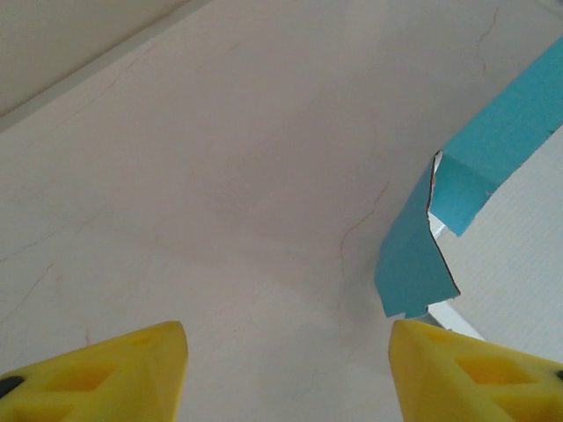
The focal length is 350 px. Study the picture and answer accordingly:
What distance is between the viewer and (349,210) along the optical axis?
28.5 centimetres

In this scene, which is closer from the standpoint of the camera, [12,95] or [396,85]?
[396,85]

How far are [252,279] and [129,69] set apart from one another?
253 mm

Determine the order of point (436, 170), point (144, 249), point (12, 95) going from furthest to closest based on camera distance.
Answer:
point (12, 95), point (144, 249), point (436, 170)

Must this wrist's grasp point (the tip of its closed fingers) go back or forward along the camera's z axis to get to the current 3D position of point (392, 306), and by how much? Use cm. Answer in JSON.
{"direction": "forward", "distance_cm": 13.9}

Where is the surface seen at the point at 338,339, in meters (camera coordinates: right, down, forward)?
(0.041, 0.094, 0.252)

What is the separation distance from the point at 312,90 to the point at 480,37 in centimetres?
17.8

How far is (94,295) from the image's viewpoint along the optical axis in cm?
27.4

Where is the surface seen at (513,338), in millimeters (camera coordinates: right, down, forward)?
(166, 91, 245)

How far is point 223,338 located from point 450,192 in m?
0.187

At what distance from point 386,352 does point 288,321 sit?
0.240ft

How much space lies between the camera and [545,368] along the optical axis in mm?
64

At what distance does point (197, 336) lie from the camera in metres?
0.258

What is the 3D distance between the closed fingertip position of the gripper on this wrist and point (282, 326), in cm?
17.1

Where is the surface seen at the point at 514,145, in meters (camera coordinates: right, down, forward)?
(0.104, -0.029, 0.154)

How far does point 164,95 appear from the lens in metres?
0.338

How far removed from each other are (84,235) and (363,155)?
0.817ft

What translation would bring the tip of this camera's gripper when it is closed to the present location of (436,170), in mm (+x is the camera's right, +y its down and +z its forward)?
(73, -54, 72)

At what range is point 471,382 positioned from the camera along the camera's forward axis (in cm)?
6.0

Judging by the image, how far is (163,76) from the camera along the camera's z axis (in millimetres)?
346

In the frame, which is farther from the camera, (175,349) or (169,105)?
(169,105)

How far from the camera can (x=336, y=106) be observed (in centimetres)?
32.1

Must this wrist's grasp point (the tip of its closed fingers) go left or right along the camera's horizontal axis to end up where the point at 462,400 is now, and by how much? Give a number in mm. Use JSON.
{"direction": "right", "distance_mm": 29}

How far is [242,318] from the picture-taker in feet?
0.856

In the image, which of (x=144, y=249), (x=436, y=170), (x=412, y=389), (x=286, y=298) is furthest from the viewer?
(x=144, y=249)

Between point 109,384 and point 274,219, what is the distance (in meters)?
0.228

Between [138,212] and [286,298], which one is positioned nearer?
[286,298]
